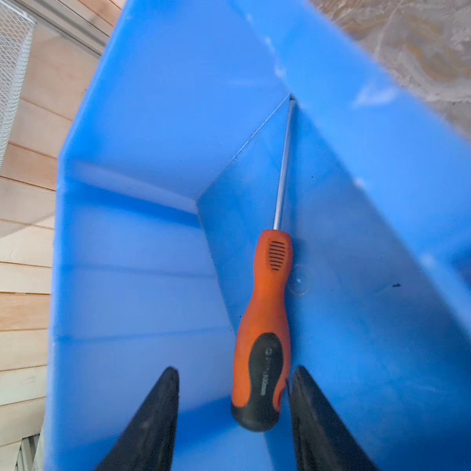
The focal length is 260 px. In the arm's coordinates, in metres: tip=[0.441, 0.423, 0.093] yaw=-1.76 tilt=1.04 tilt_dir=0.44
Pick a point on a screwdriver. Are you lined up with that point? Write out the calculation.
Screwdriver: pixel (263, 340)
Where the gripper would land if it went straight down: (318, 359)
Offset right in the image ≈ -0.019 m
Offset up in the image ≈ 0.010 m
Image right, in the arm's axes = (cos(yaw), sin(yaw)) = (cos(-1.76), sin(-1.76)) = (-0.188, -0.982)
Image up, in the arm's axes = (-sin(yaw), cos(yaw)) = (0.982, -0.188)
Move = offset right × image right + offset up × image up = -0.019 × (-0.188, -0.982) + 0.010 × (0.982, -0.188) = (0.013, 0.017) m
Target = tip + move = (0.441, 0.423) + (0.013, 0.017) = (0.454, 0.440) m
Length of the move = √(0.013² + 0.017²) = 0.021 m
Lined up (within 0.02 m)? 0.021 ≥ 0.02, so no
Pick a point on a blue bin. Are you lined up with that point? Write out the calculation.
Blue bin: pixel (456, 381)
Where the gripper would land if it went straight down: (318, 359)
Offset right in the image ≈ 0.056 m
Offset up in the image ≈ -0.002 m
Image right, in the arm's axes = (cos(yaw), sin(yaw)) = (cos(-1.76), sin(-1.76)) = (-0.188, -0.982)
Image up, in the arm's axes = (-sin(yaw), cos(yaw)) = (0.982, -0.188)
Move = offset right × image right + offset up × image up = 0.056 × (-0.188, -0.982) + (-0.002) × (0.982, -0.188) = (-0.012, -0.055) m
Target = tip + move = (0.441, 0.423) + (-0.012, -0.055) = (0.429, 0.368) m
Length of the move = √((-0.012)² + (-0.055)²) = 0.056 m
Lined up (within 0.02 m)? 0.056 ≥ 0.02, so no
